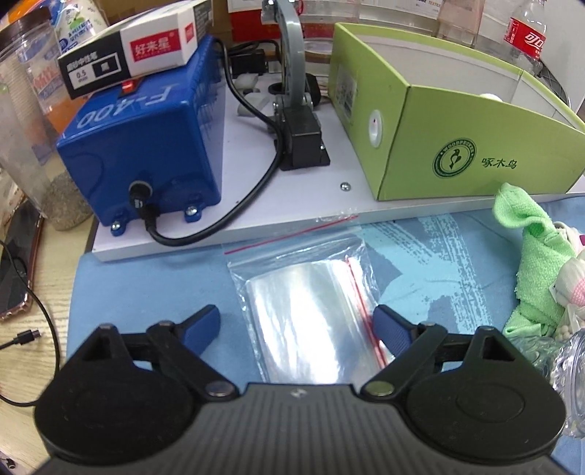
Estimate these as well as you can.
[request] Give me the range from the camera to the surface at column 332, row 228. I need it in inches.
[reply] approx. 7.3 in
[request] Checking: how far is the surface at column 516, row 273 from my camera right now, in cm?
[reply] approx. 17.0 cm
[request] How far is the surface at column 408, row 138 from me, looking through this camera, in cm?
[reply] approx. 13.8 cm
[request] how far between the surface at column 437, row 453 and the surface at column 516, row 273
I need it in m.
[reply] approx. 0.200 m
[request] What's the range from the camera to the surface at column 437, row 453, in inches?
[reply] approx. 1.4 in
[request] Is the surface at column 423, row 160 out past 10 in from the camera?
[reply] no
